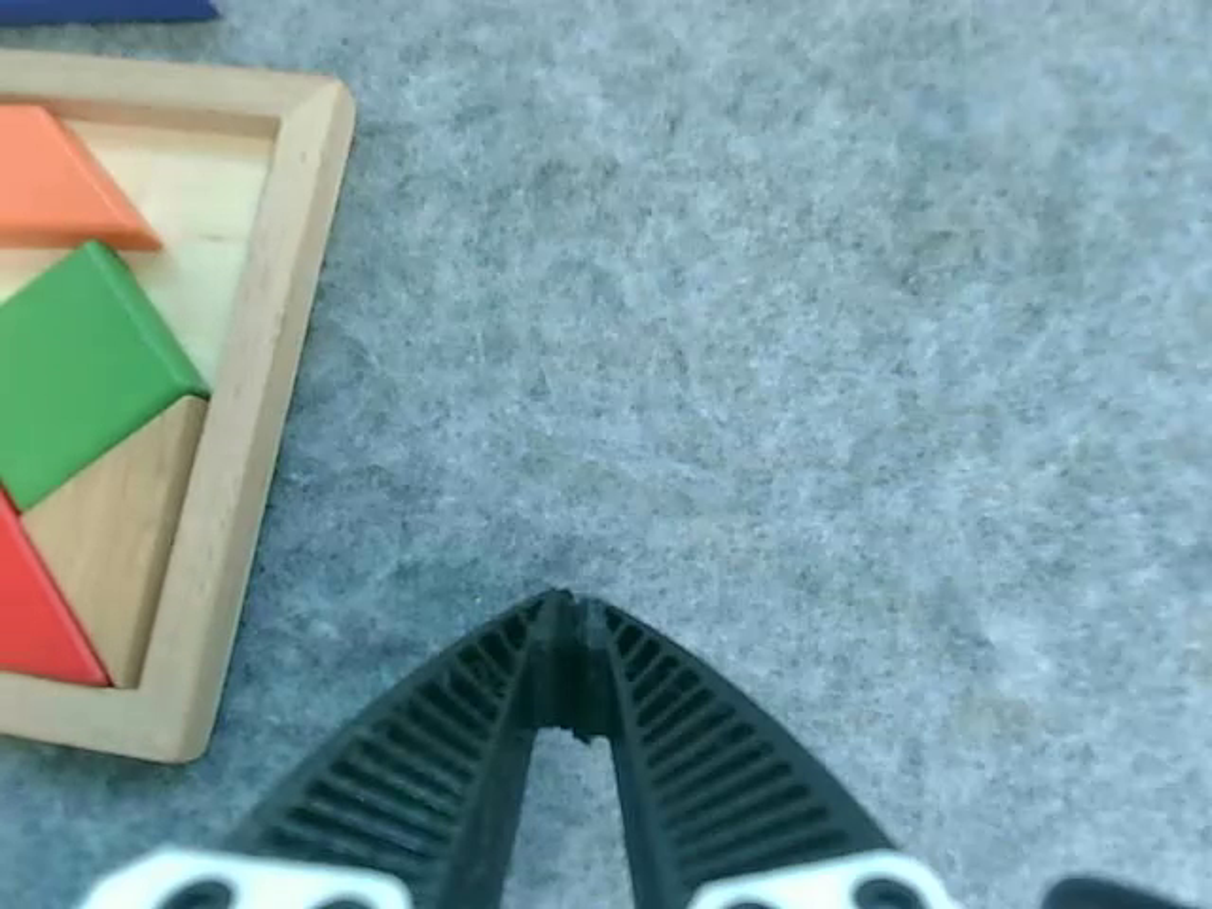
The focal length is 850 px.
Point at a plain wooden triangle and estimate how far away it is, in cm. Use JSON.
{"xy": [103, 531], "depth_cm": 14.0}
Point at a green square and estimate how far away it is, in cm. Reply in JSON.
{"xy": [95, 364], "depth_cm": 14.4}
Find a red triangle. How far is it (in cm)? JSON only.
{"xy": [44, 642], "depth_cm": 13.7}
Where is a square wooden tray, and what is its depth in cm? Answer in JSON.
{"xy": [271, 133], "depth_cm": 15.7}
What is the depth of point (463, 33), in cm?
16.5
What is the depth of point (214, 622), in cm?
13.8
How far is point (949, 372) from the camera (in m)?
0.145
